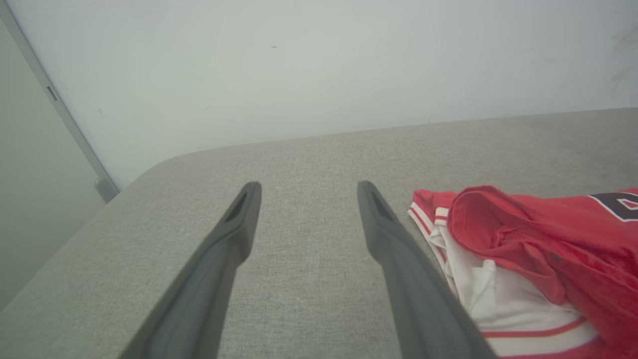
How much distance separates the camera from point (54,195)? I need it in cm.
60.9
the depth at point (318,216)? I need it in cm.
27.6
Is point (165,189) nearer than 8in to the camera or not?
no
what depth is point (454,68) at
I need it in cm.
57.2
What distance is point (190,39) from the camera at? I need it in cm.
55.4
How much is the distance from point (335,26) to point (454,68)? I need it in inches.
11.8
